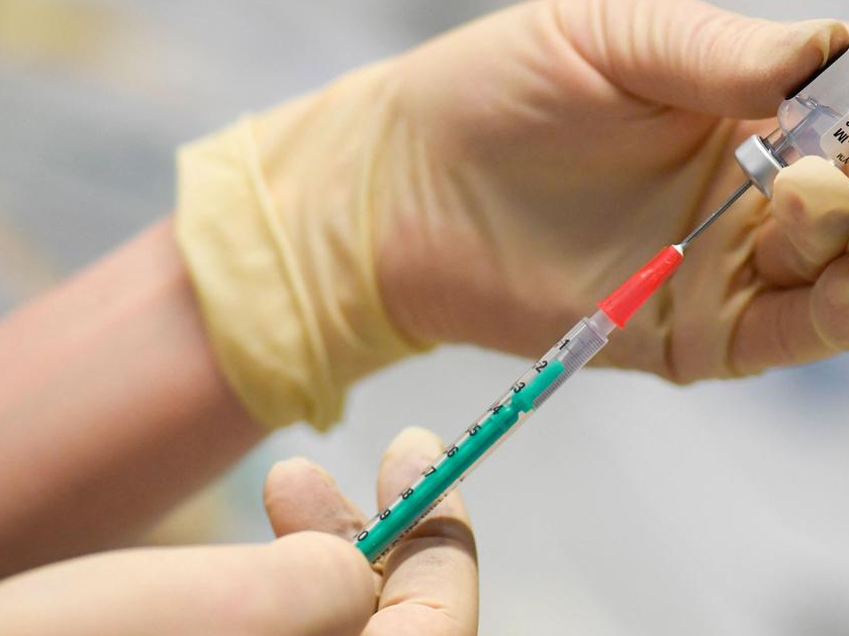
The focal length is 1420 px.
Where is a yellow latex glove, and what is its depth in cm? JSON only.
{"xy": [559, 194], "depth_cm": 34.4}
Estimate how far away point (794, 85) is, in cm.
27.5
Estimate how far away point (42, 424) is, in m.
0.374
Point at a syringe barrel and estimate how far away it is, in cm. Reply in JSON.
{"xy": [483, 435], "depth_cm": 28.4}
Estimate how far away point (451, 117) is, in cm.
35.5
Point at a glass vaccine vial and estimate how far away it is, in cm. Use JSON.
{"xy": [825, 115], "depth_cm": 27.3}
